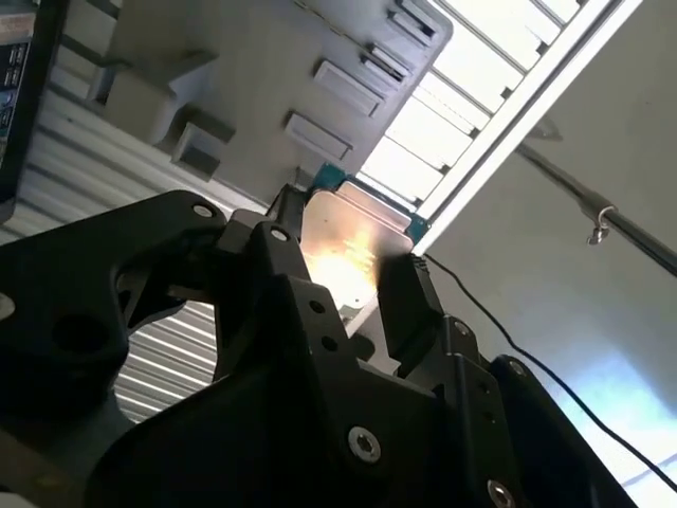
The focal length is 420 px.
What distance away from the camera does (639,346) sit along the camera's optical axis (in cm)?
167.1

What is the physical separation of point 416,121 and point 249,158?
149 millimetres

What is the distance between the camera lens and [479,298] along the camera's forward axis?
152.1 cm

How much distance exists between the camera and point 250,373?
0.252ft

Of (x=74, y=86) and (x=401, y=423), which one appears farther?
(x=74, y=86)

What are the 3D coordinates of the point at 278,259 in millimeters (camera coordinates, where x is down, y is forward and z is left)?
(2, 97, 14)

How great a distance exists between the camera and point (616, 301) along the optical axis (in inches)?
60.57

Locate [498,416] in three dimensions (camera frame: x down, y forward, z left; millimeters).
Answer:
(33, 83, -32)

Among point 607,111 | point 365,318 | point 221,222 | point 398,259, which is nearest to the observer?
point 221,222

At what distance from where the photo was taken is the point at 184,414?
2.48 inches

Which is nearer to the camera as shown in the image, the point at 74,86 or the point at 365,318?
the point at 74,86

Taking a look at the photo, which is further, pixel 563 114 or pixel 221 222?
pixel 563 114

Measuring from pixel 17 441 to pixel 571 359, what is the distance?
6.466ft

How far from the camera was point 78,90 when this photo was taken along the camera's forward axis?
340 millimetres

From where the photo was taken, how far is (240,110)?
13.60 inches

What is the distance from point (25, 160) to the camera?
359 mm

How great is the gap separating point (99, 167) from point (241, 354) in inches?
14.21

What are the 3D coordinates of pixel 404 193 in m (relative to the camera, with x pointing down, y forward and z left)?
(-0.056, 0.395, -0.063)

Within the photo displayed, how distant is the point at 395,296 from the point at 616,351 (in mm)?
1937

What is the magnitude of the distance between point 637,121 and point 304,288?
1.462m

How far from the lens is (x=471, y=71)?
0.339m

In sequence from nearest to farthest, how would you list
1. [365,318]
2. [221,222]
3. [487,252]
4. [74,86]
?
[221,222] → [74,86] → [365,318] → [487,252]

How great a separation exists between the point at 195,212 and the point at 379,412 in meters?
0.066
